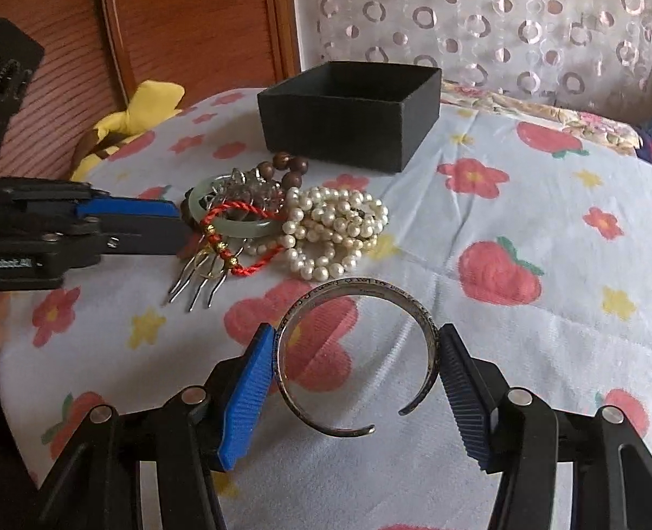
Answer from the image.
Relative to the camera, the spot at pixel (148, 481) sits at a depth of 10.6 centimeters.
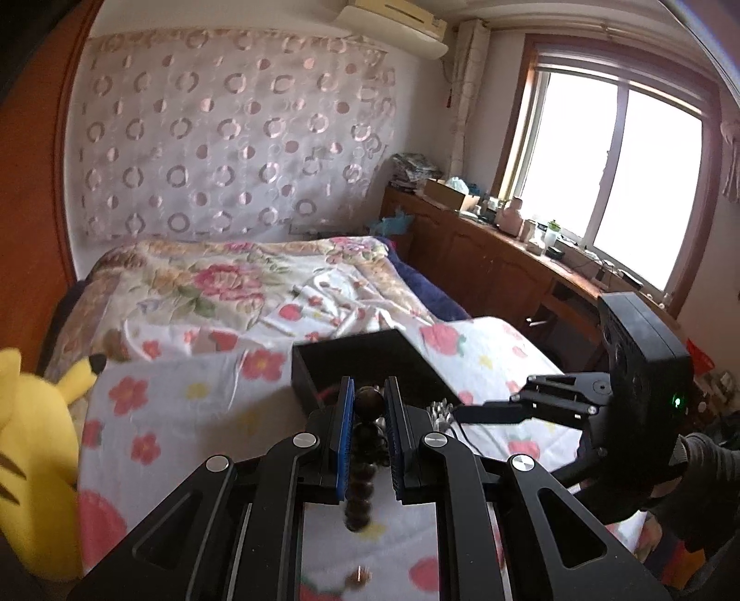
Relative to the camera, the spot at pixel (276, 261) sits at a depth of 112.5 centimeters.
